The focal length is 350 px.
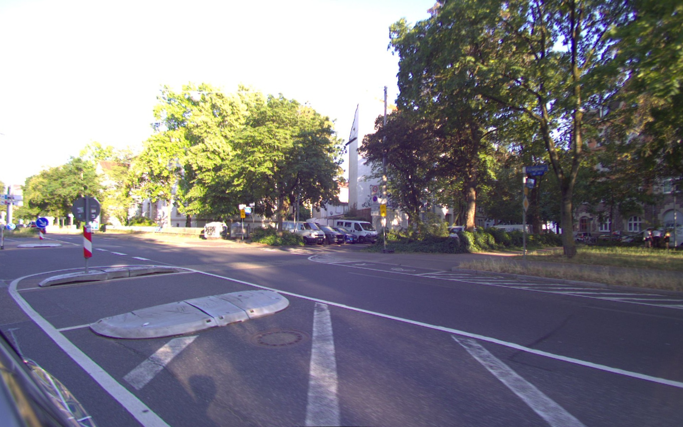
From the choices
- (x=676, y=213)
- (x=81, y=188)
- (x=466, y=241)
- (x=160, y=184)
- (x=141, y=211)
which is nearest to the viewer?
(x=466, y=241)

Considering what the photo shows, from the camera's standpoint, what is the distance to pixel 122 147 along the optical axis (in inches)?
2905

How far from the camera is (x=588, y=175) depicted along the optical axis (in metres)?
30.8

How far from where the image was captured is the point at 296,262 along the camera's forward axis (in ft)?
46.6

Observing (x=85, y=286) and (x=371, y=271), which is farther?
(x=371, y=271)

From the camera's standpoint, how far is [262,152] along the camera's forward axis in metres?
24.6

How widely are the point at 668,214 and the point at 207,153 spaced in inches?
1872

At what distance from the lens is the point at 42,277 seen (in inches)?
355

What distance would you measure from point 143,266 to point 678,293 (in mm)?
14539

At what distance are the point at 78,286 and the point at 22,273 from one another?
3362 millimetres

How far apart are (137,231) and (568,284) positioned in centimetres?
5361

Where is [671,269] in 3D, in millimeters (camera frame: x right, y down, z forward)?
(10982, 1807, 11618)

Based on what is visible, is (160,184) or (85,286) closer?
(85,286)

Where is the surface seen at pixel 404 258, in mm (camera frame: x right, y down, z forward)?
(3071, 2014, 15905)

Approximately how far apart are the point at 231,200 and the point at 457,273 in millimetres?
28446

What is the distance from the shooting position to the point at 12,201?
121ft

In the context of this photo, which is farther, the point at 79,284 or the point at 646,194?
the point at 646,194

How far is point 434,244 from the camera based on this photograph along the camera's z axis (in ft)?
66.3

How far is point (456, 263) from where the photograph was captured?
1398 centimetres

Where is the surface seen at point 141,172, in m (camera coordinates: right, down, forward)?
(-23.00, -4.64, 41.95)

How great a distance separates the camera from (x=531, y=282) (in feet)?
33.1

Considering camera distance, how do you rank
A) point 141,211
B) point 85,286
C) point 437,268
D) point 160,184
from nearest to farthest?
point 85,286, point 437,268, point 160,184, point 141,211

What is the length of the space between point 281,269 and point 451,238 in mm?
12800
